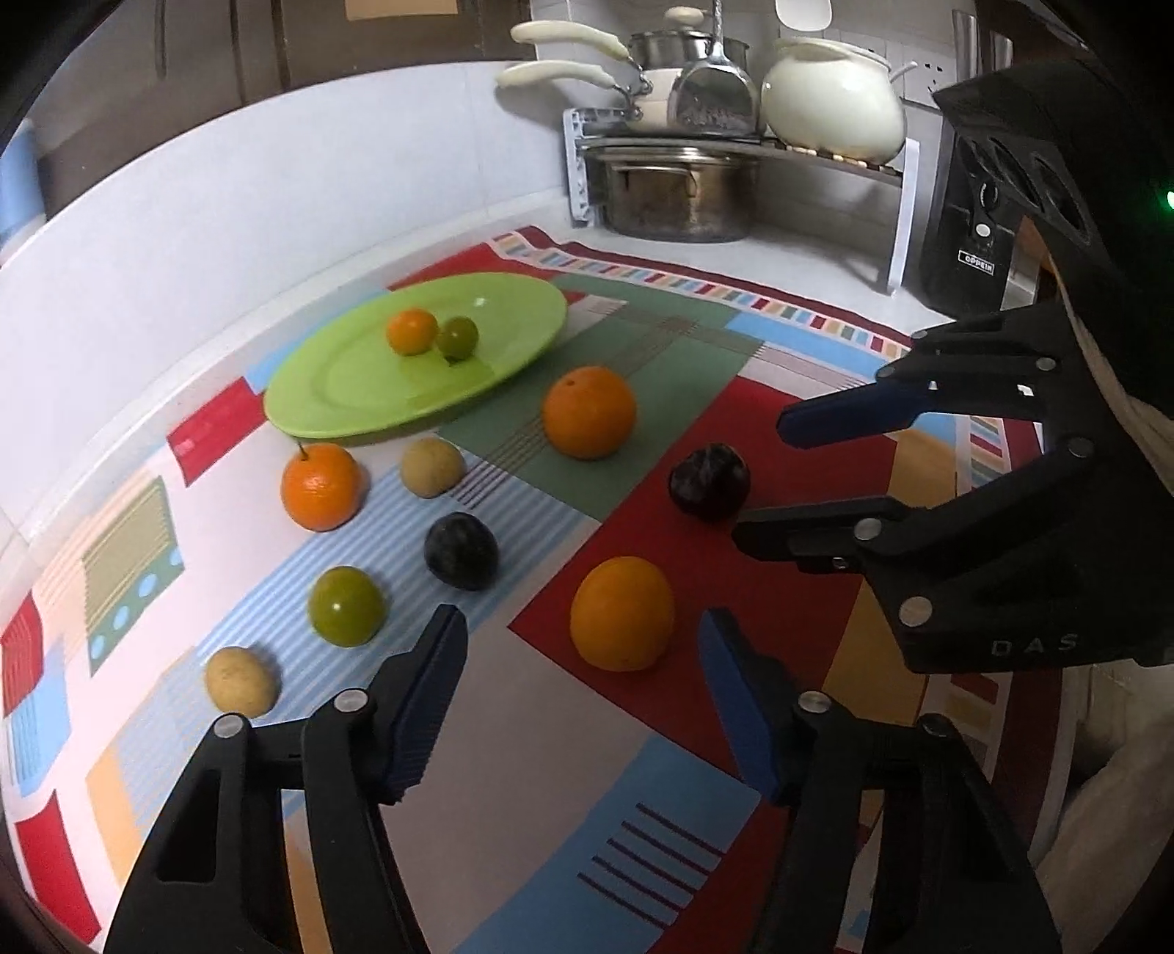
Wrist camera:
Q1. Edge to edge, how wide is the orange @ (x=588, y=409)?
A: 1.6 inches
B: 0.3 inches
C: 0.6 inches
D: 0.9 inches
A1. A

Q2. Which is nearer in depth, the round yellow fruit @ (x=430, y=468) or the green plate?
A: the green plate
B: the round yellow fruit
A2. B

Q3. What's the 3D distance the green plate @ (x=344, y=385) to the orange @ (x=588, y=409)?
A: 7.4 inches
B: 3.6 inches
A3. A

